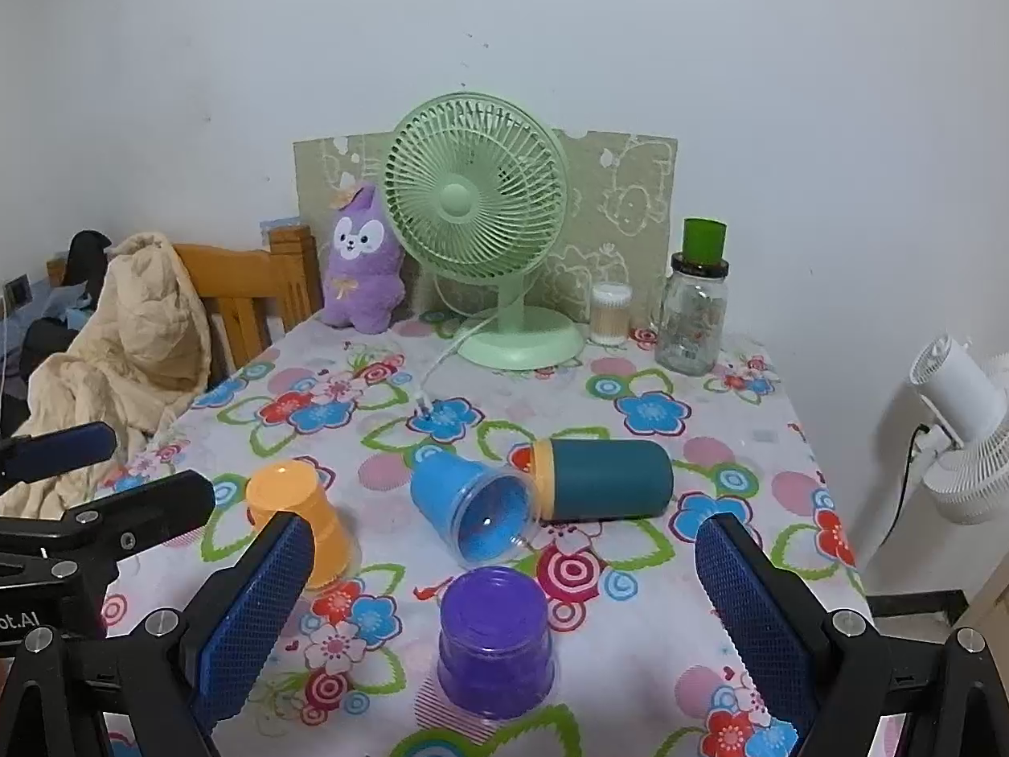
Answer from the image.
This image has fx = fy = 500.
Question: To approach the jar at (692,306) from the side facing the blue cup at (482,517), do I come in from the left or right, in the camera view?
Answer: Left

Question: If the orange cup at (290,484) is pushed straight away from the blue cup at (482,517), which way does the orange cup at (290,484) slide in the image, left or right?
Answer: Left

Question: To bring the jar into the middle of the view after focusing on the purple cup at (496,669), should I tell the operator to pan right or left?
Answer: Right

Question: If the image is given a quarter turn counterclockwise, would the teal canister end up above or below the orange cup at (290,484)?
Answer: Above

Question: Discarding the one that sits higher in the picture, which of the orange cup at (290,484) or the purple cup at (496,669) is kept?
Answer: The purple cup

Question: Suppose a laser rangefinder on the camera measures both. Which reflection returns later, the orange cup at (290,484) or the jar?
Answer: The jar

